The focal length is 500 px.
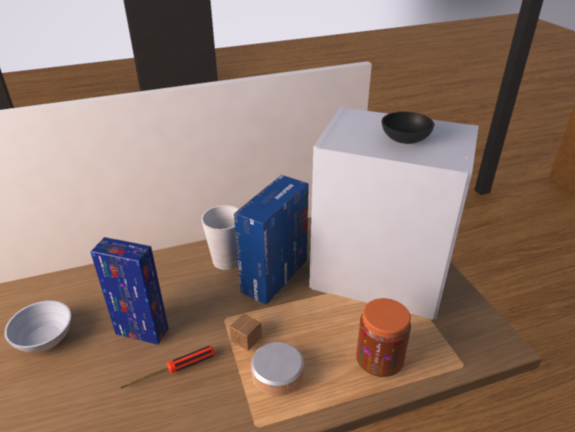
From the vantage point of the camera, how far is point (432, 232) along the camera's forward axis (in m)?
0.811

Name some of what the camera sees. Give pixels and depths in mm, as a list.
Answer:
- box (130, 289): 799 mm
- screwdriver (182, 362): 814 mm
- cube (246, 331): 839 mm
- can (277, 368): 782 mm

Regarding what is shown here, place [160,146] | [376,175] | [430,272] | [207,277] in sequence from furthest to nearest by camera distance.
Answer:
[160,146] → [207,277] → [430,272] → [376,175]

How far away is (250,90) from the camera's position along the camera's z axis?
1152mm

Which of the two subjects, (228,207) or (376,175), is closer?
(376,175)

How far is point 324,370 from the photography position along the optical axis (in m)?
0.822

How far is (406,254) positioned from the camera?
33.58 inches

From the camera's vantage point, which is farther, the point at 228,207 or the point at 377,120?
the point at 228,207

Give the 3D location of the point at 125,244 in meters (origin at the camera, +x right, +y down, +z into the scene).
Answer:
(-0.257, 0.045, 0.788)

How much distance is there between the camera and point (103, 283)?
811 mm

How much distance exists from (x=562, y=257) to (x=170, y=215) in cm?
197.3

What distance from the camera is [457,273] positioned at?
1014mm

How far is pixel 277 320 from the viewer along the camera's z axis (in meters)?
0.910

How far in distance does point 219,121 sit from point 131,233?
14.41 inches

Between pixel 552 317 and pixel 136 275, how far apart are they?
1.897 meters

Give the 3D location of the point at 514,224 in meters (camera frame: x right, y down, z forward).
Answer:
(1.179, 0.042, 2.614)

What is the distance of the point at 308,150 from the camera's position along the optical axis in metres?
1.299

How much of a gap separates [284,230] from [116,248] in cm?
29.6
